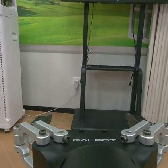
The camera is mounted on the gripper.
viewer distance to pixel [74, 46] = 1.63 m
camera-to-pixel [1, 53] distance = 1.18 m
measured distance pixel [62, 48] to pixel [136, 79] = 0.83 m
